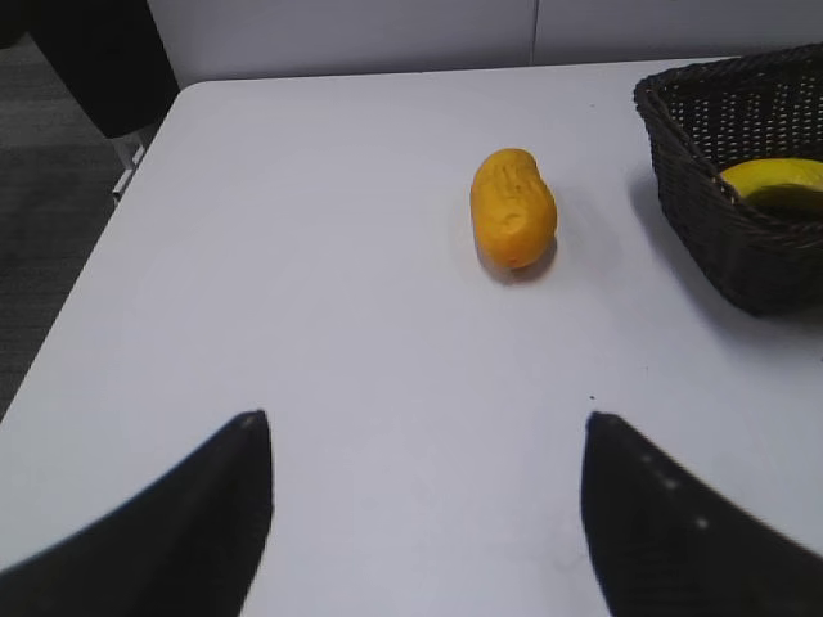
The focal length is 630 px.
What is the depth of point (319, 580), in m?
0.341
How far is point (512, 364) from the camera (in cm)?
42.2
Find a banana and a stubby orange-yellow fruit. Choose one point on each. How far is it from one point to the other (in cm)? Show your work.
Banana: at (778, 184), depth ~ 45.2 cm
Stubby orange-yellow fruit: at (513, 210), depth ~ 45.0 cm
Difference across the image ~ 18.8 cm
Depth difference = 45.2 - 45.0 = 0.2 cm
Total distance = sqrt(difference across the image**2 + depth difference**2) = sqrt(18.8**2 + 0.2**2) = 18.8 cm
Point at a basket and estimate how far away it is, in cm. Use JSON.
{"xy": [720, 232], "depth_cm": 39.6}
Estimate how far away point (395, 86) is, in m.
0.674
